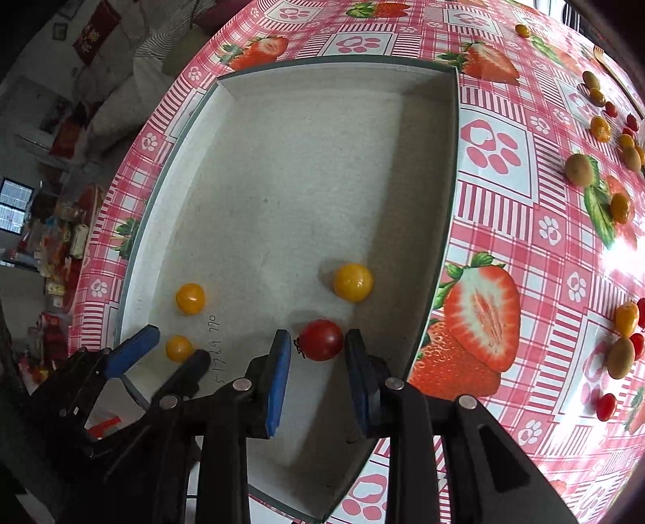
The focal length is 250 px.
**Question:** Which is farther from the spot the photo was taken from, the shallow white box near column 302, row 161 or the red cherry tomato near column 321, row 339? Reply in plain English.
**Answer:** Checking the shallow white box near column 302, row 161 against the red cherry tomato near column 321, row 339, the farther from the camera turns out to be the shallow white box.

